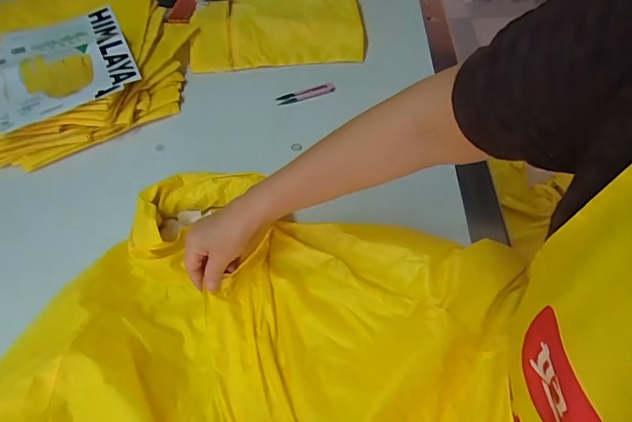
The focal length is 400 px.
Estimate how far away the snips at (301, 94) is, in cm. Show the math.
Endpoints: (276, 103), (334, 86)
Real span ≈ 10.7 cm
Apparent span = √((334 − 276)² + (103 − 86)²) = 60 px
Depth = focal length × real span ÷ apparent span = 400 × 10.7 ÷ 60 = 71.3 cm
